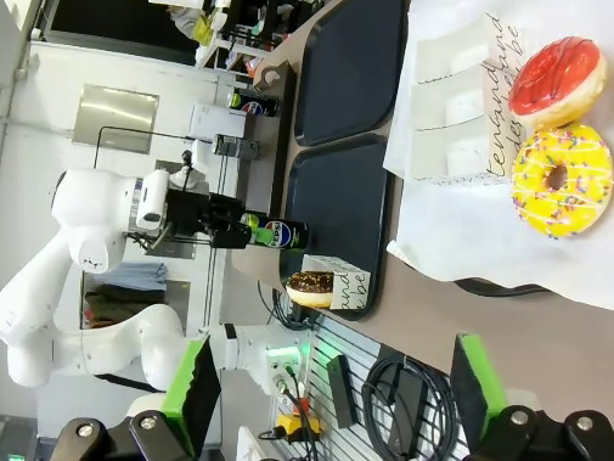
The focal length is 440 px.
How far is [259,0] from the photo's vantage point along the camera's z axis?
308.1 centimetres

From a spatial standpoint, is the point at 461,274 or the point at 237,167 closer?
the point at 461,274

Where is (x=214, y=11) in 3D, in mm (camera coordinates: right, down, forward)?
(-736, -1706, 3111)

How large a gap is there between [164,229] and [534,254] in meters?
0.500

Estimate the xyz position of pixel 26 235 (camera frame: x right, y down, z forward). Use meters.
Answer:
(-2.671, 0.057, 3.605)

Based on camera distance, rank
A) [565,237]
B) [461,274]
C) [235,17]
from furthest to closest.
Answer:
[235,17] > [461,274] > [565,237]

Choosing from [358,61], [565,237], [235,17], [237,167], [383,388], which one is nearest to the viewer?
[565,237]

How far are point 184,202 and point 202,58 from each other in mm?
3264

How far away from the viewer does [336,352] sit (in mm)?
940

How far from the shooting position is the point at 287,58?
96.8 centimetres

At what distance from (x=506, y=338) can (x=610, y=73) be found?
0.250m

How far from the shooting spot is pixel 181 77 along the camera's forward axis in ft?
13.653

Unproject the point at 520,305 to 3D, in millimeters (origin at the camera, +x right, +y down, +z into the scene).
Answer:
(192, 69, 361)

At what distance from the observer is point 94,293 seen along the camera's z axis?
3863mm

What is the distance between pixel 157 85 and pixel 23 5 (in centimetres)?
163.1

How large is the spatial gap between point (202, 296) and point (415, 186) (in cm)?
406.0

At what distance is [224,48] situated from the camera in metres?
3.382

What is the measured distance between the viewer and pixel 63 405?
3.585m

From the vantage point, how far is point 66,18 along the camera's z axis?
3625mm

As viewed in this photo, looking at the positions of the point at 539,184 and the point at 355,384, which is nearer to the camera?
the point at 539,184

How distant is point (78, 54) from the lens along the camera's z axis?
12.181 feet

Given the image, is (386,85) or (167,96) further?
(167,96)

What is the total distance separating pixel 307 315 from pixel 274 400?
9.56 inches
